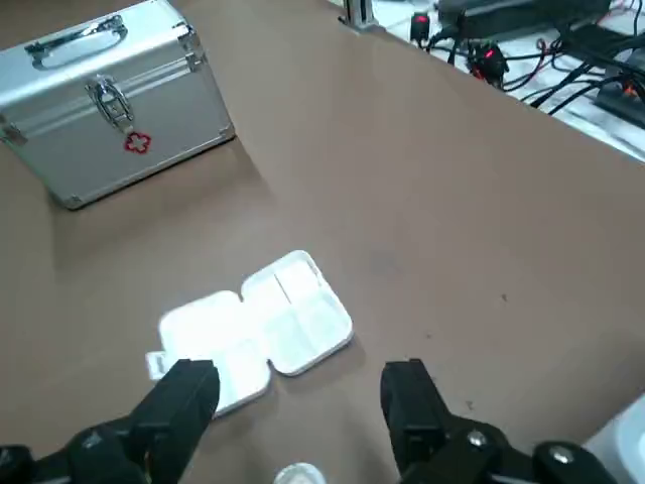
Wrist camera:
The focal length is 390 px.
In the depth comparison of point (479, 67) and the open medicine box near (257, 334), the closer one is the open medicine box near (257, 334).
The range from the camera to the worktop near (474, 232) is 0.393 m.
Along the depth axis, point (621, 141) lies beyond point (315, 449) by 0.163 m.
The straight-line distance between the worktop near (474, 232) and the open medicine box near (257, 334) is 0.234 m.
